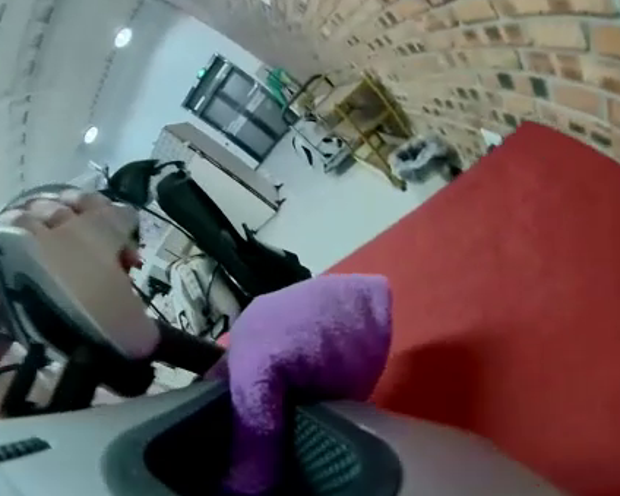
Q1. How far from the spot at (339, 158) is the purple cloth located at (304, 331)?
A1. About 208.3 centimeters apart.

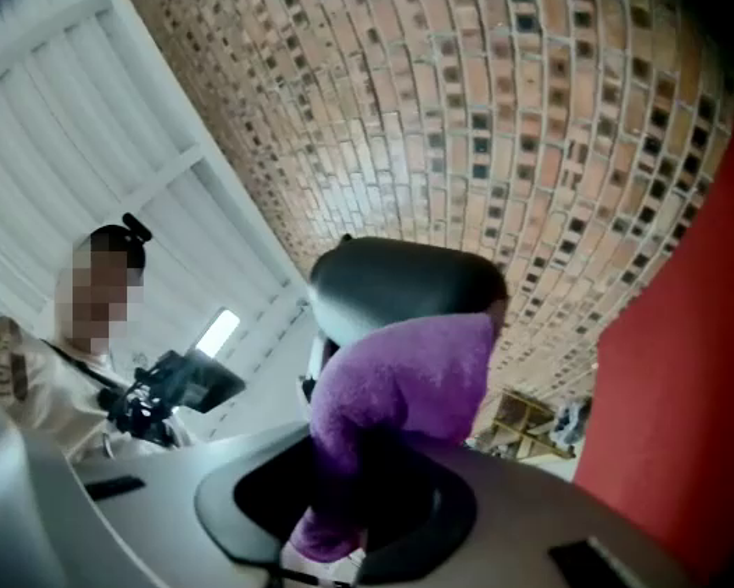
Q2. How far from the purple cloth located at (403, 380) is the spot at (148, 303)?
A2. About 194.5 centimeters apart.

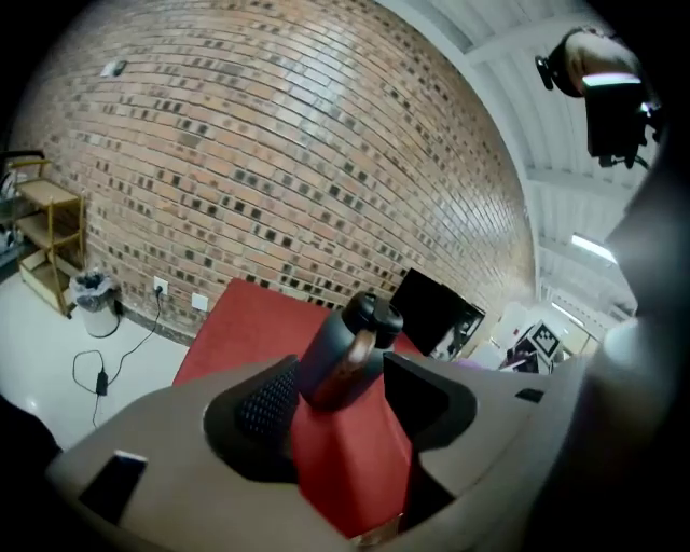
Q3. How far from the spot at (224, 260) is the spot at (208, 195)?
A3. About 29.4 centimeters apart.

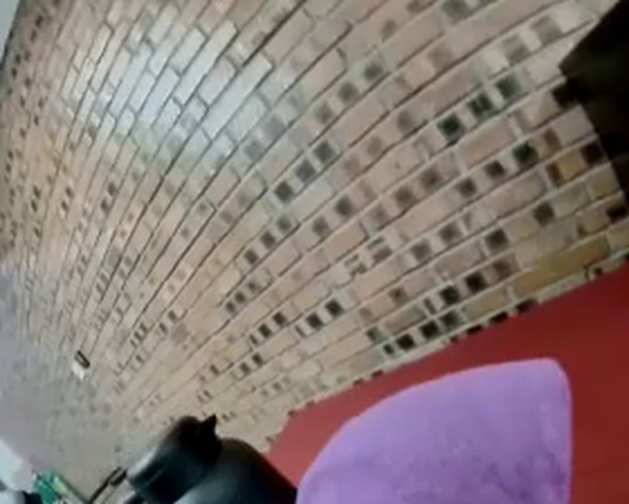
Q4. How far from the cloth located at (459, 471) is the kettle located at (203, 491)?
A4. About 28.8 centimeters apart.

